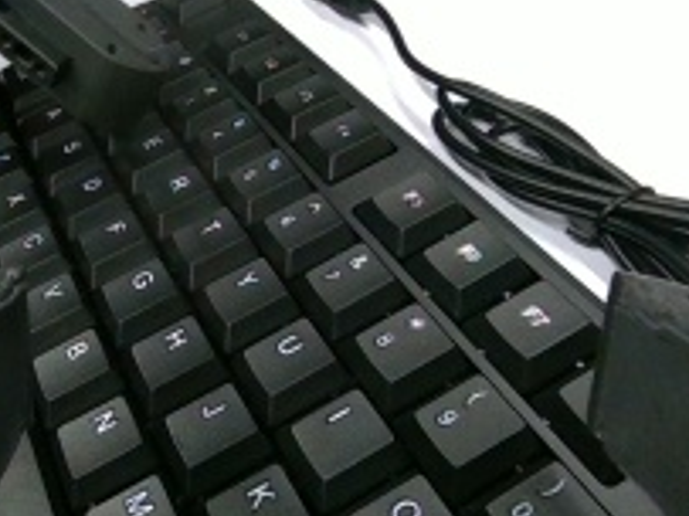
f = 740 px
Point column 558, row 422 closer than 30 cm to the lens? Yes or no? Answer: Yes.
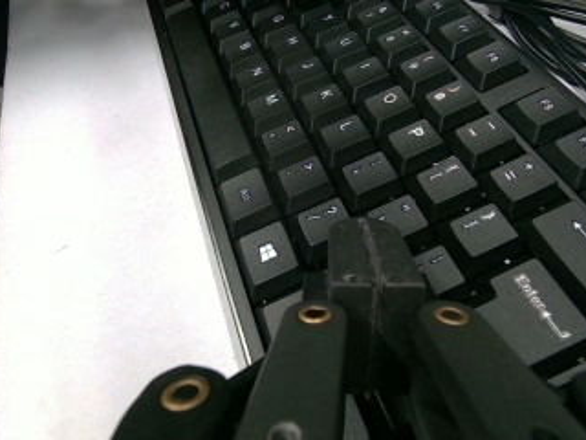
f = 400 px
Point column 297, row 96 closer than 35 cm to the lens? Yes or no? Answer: Yes.
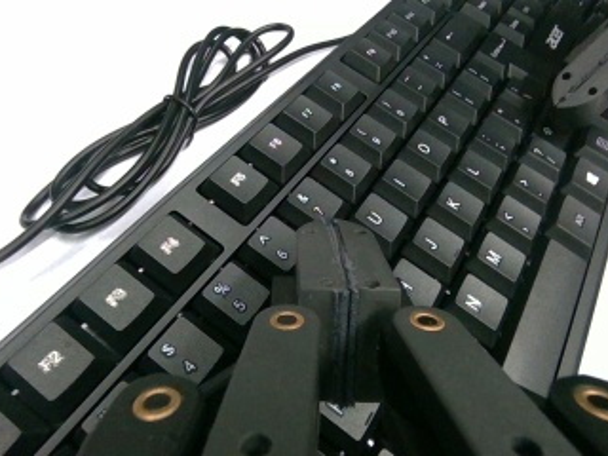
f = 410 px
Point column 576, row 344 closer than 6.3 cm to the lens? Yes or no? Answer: No.
